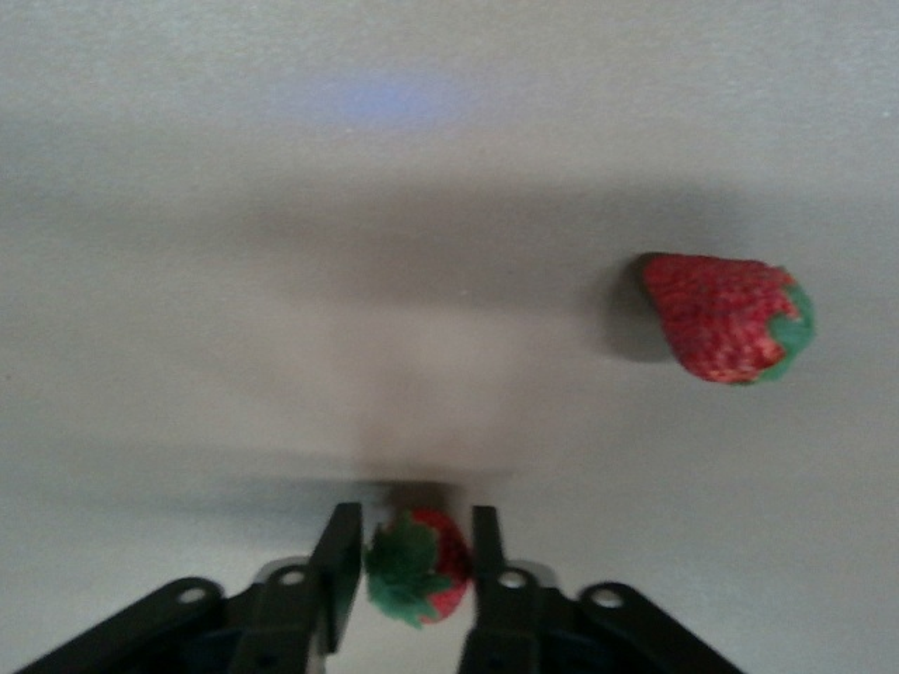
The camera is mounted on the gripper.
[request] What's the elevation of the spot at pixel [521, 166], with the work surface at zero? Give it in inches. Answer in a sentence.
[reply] Its height is 0.0 inches.
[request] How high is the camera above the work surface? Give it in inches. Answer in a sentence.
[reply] It's 5.4 inches up.
